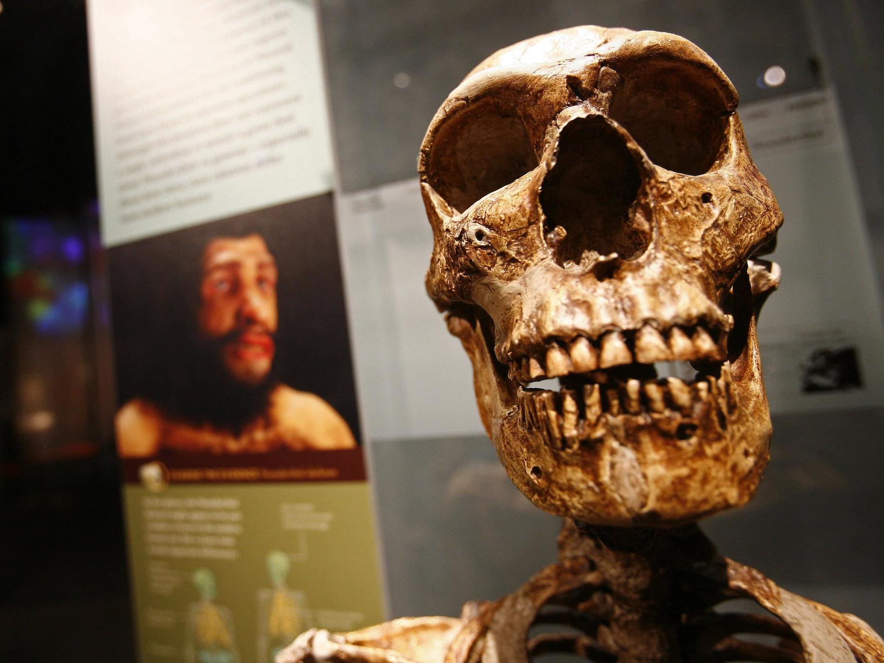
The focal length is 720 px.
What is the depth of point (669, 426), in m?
0.246
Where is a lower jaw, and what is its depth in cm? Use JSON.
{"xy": [641, 457], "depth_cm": 24.7}
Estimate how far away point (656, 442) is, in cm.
24.7
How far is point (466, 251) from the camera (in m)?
0.306
